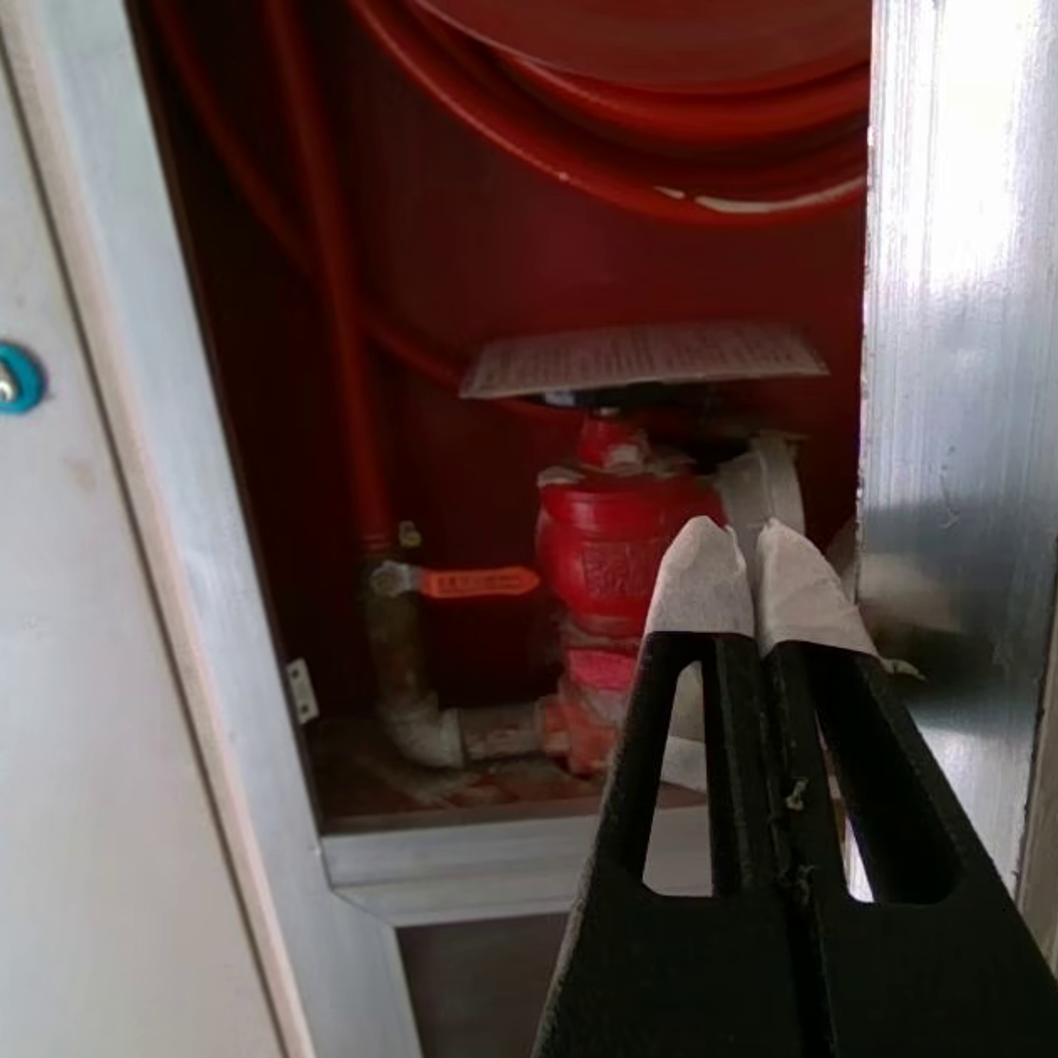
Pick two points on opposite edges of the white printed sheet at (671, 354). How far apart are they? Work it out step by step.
Actual span: about 19.6 cm
Edge pixels: (469, 369), (808, 344)
Apparent span = sqrt((808 - 469)^2 + (369 - 344)^2) = 340 px
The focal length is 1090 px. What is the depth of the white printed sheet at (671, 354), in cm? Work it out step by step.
Depth = focal length * actual span / apparent span = 1090 * 19.6 / 340 = 62.8 cm
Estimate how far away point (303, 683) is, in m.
0.653
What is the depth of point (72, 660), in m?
0.851
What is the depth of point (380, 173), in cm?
65.6
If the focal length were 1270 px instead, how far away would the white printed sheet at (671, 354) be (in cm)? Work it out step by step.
Depth = focal length * actual span / apparent span = 1270 * 19.6 / 340 = 73.2 cm
